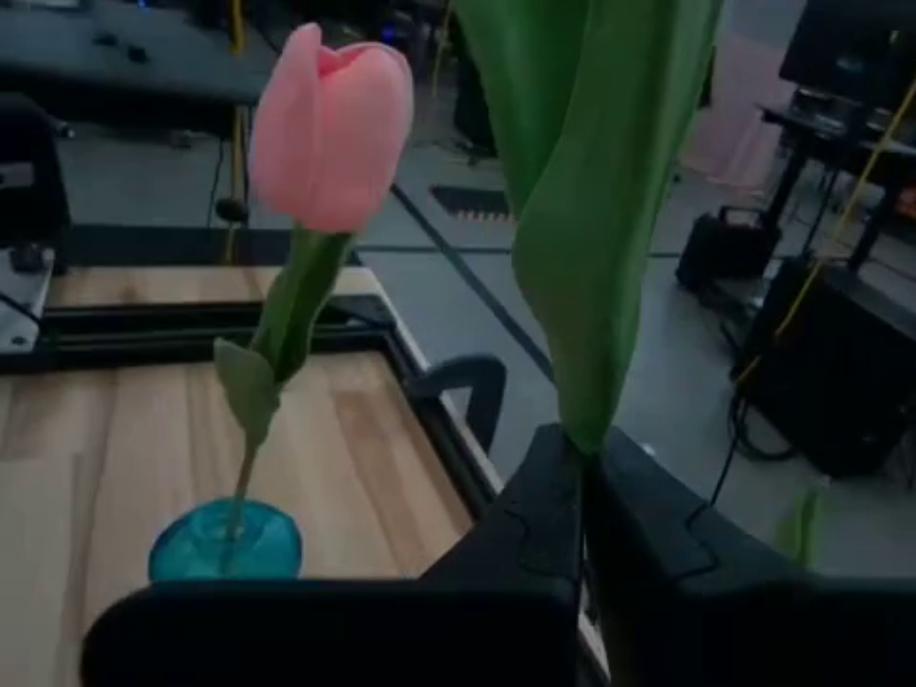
Measured across, the pink tulip @ (334,111) comes to 32 mm.
The 3D distance between the pink tulip @ (334,111) and the green leaf @ (245,373) comes to 94 mm.
Looking at the green leaf @ (245,373) and the pink tulip @ (334,111), the camera sits closer to the pink tulip.
